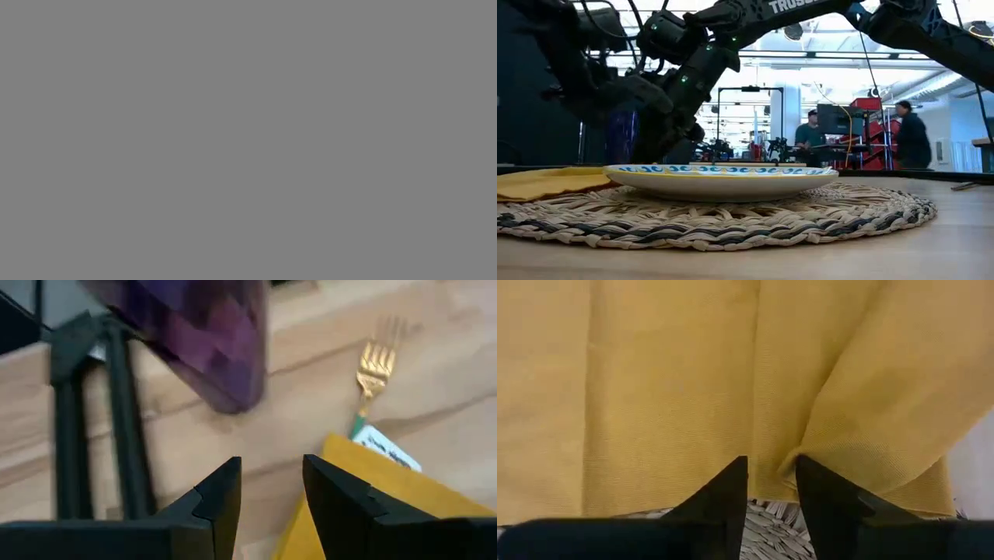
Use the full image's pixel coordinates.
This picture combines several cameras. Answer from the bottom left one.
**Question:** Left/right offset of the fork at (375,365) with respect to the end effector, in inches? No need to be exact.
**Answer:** 4 inches right

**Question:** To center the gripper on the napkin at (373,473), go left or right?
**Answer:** Right

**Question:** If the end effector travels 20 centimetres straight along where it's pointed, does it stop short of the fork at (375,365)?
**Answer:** No

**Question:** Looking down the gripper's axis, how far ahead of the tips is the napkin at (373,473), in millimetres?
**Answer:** Around 62 millimetres

